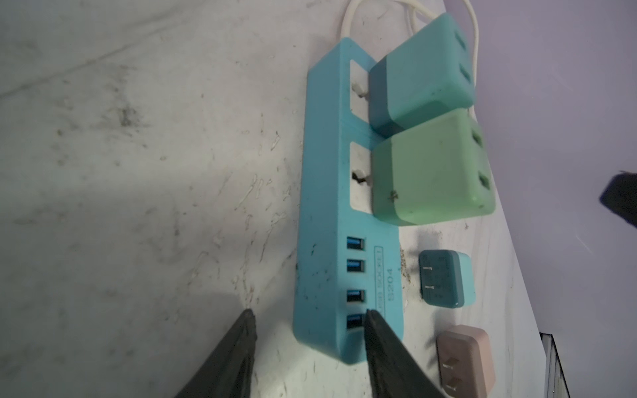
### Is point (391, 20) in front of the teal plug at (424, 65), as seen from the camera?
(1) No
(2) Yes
(1) No

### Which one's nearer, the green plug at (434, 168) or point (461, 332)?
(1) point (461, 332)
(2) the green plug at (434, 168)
(2) the green plug at (434, 168)

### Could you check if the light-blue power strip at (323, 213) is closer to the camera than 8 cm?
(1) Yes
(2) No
(2) No

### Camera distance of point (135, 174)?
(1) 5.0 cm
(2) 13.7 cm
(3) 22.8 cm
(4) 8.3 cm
(4) 8.3 cm

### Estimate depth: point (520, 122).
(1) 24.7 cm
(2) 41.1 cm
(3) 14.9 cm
(2) 41.1 cm

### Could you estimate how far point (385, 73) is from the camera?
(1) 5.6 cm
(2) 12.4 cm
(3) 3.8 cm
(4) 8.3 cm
(2) 12.4 cm

